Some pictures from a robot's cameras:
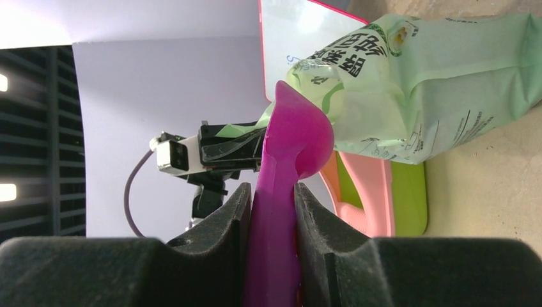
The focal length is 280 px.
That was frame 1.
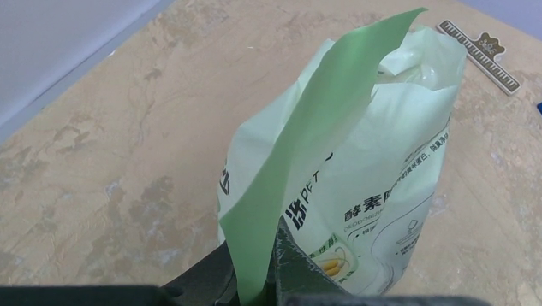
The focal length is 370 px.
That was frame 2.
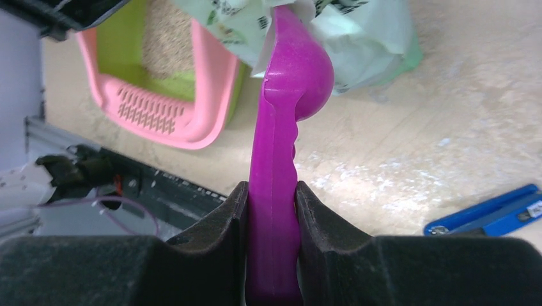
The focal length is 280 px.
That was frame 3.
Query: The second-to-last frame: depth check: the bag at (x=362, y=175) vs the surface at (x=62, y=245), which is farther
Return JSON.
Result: {"estimate": "surface at (x=62, y=245)"}
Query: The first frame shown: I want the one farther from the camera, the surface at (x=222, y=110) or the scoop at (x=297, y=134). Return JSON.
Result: {"estimate": "surface at (x=222, y=110)"}
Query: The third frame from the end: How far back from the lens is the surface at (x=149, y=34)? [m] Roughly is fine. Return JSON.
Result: {"estimate_m": 0.96}
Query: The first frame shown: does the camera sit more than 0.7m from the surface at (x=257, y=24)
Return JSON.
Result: {"estimate": true}
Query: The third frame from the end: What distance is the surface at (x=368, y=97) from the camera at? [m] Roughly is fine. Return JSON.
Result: {"estimate_m": 0.23}
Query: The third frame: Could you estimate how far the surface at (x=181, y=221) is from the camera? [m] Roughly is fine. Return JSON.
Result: {"estimate_m": 0.59}
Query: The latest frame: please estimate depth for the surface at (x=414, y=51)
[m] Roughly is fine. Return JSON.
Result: {"estimate_m": 0.35}
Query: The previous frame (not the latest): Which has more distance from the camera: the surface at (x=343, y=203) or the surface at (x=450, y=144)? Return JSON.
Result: {"estimate": "surface at (x=450, y=144)"}
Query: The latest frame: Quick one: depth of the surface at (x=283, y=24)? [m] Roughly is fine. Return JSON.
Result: {"estimate_m": 0.18}
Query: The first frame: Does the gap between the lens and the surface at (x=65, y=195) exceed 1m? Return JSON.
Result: {"estimate": true}
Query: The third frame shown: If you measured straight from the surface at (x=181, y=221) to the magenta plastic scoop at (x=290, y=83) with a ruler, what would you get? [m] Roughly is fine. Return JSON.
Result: {"estimate_m": 0.50}
